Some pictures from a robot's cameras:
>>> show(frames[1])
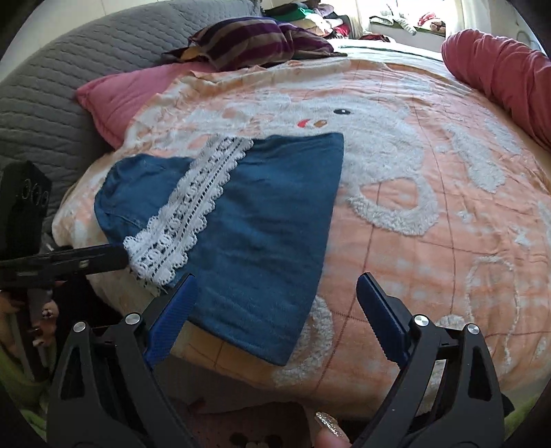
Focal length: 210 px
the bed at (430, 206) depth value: 16.6 cm
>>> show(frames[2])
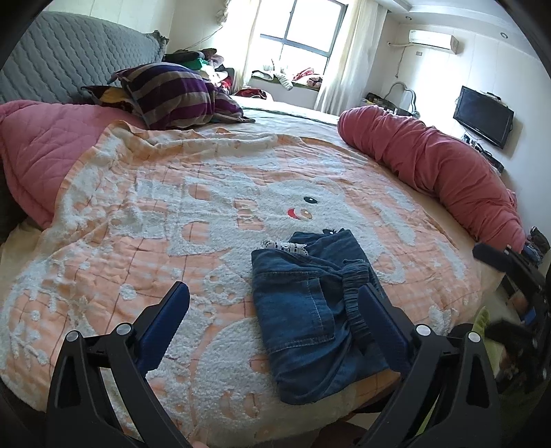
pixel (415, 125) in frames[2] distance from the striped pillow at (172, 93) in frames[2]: 95.1 cm
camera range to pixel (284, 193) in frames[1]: 18.6 cm
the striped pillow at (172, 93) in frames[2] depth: 52.9 cm
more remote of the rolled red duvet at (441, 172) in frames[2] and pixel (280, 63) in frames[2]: Pixel (280, 63) in frames[2]
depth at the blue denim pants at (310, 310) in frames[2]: 20.4 cm
